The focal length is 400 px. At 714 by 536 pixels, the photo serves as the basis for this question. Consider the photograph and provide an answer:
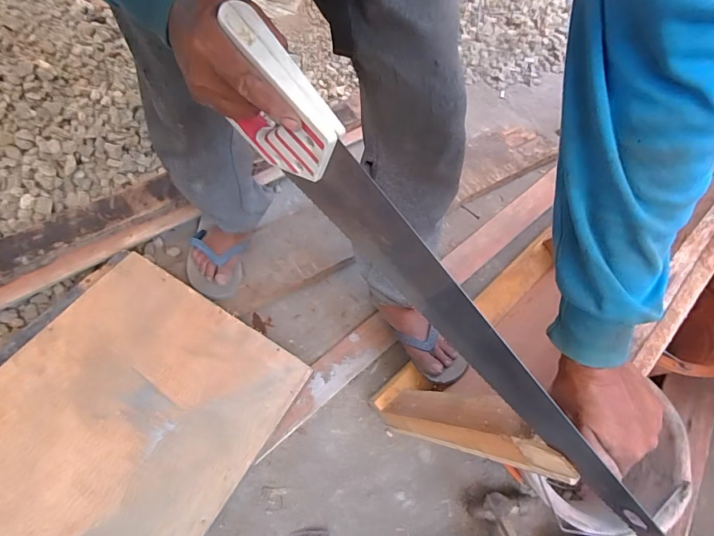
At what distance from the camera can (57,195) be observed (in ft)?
2.91

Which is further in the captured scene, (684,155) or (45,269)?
(45,269)

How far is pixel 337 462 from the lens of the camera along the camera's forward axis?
2.232 ft

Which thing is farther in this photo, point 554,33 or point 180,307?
point 554,33

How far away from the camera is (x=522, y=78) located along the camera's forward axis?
4.562ft

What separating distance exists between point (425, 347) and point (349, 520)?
30.7 cm

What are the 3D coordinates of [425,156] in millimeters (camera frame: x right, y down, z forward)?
(85, -137, 499)

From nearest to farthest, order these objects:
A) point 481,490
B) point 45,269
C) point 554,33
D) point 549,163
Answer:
point 481,490
point 45,269
point 549,163
point 554,33

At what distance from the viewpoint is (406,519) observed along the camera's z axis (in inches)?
25.17

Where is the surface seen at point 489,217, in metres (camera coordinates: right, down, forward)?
(0.336, -0.126, 1.011)

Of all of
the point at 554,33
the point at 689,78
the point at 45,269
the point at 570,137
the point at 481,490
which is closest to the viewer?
the point at 689,78

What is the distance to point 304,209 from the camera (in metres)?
0.98

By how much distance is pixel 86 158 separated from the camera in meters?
0.91

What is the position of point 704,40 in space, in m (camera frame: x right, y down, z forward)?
(0.185, -0.121, 0.215)

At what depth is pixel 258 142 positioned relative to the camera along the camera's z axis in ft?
1.25

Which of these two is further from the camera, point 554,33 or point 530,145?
point 554,33

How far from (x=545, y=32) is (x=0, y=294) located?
71.24 inches

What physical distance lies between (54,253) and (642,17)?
910 mm

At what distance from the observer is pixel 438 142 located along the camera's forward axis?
0.45m

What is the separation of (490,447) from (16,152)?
1.06 m

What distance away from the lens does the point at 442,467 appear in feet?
2.26

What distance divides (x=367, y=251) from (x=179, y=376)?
46.4cm

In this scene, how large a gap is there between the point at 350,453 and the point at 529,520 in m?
0.31
